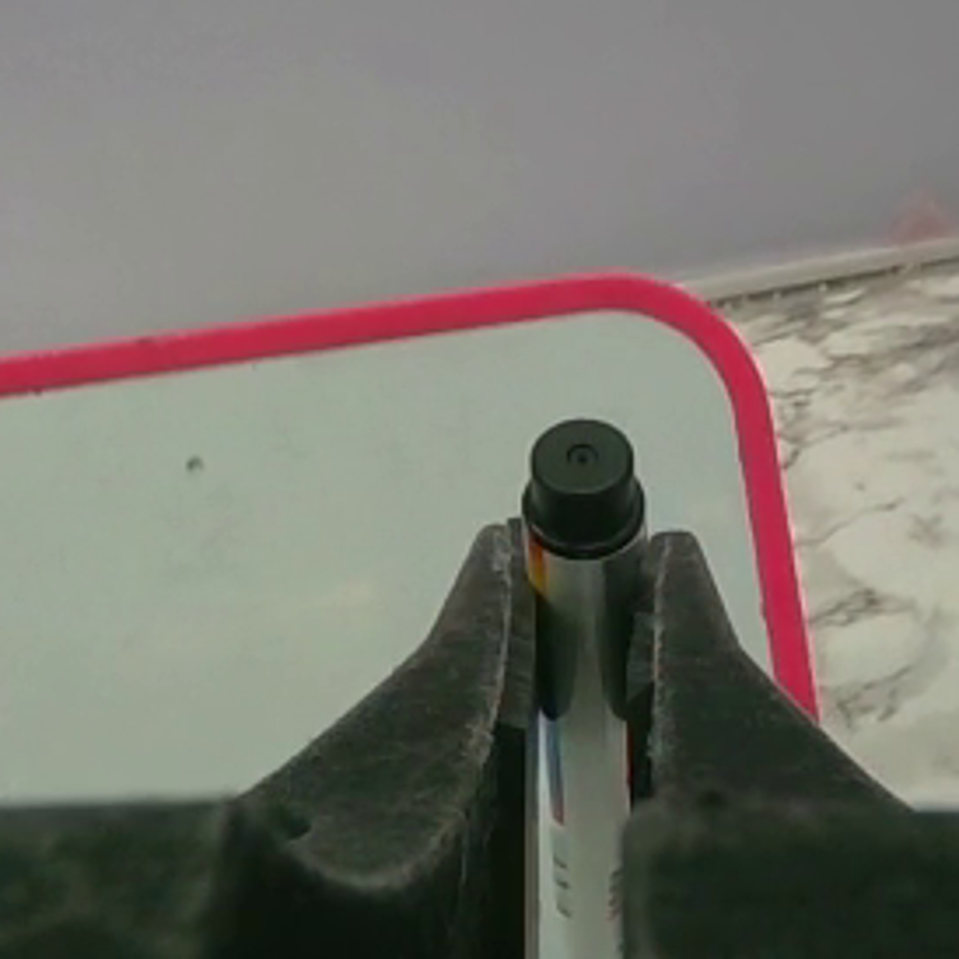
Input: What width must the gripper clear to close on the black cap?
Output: 0.4 inches
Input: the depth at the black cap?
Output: 4.7 inches
